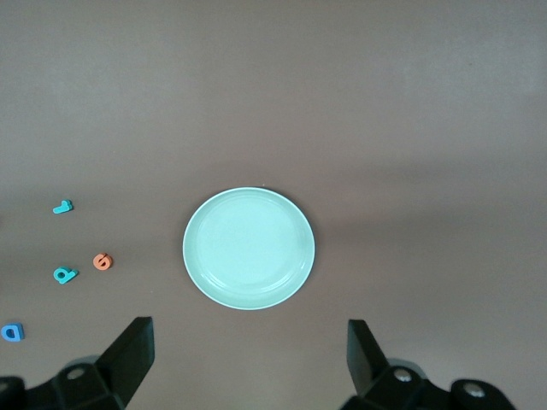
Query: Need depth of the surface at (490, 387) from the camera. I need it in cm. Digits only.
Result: 9.6
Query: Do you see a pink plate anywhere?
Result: no
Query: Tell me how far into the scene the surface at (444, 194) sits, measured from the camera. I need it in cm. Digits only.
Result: 49.8
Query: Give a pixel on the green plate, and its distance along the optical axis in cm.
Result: (249, 248), 50.9 cm
